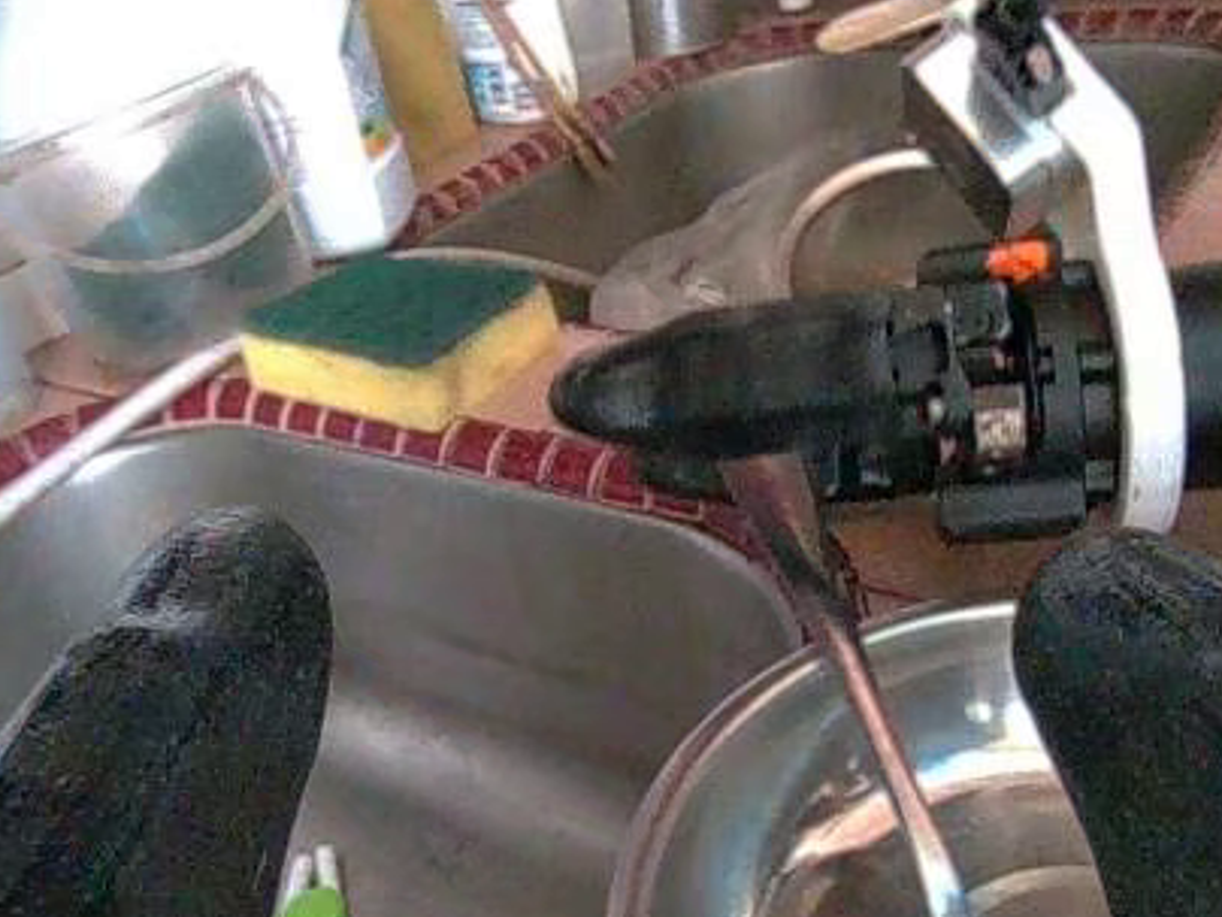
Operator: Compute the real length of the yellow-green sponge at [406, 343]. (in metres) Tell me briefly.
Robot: The longest visible dimension of the yellow-green sponge at [406, 343] is 0.107 m.
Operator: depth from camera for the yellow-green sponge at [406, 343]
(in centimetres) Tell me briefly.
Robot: Relative to the camera, the yellow-green sponge at [406, 343] sits at a depth of 40.2 cm.
